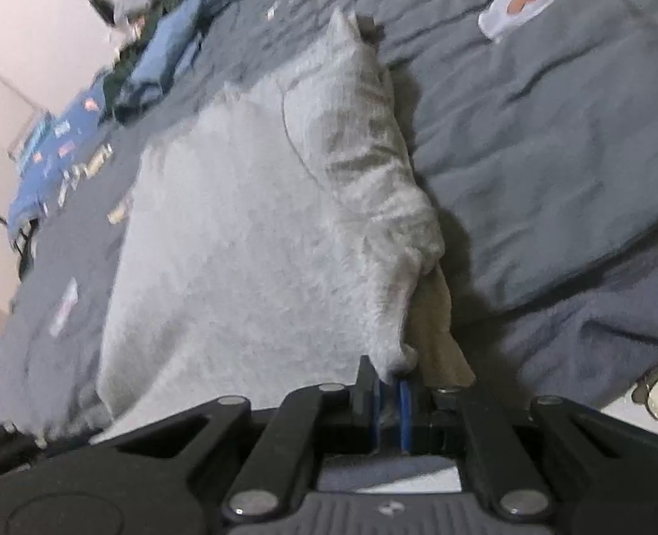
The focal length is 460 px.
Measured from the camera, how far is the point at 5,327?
704 mm

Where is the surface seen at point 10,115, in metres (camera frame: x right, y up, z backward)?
(-1.814, 0.812, -2.029)

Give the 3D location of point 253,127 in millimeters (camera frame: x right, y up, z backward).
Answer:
(-44, 79, -251)

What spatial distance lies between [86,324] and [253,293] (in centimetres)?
29.9

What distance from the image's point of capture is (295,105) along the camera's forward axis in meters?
0.238

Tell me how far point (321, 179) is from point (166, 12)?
3.210ft

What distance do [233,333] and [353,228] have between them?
0.076 metres

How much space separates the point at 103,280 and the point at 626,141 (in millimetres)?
453

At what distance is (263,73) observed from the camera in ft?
1.435

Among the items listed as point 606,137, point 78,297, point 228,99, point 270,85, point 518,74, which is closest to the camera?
point 606,137

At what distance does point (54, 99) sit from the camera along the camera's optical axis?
2169mm

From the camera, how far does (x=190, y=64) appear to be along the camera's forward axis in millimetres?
643

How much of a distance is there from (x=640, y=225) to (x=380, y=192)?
0.107 metres

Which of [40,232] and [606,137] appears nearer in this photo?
[606,137]

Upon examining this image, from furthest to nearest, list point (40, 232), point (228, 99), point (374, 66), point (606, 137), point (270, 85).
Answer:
point (40, 232)
point (228, 99)
point (270, 85)
point (374, 66)
point (606, 137)

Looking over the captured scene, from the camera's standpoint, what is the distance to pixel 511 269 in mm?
177

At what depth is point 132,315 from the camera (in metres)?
0.258

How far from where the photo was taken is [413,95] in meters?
0.256

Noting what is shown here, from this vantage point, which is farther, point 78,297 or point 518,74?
point 78,297

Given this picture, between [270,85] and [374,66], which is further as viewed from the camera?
[270,85]

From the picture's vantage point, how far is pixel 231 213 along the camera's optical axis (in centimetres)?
22.5

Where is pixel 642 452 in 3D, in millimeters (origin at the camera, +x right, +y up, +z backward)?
(50, -31, -58)

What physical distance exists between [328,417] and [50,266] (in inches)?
27.98
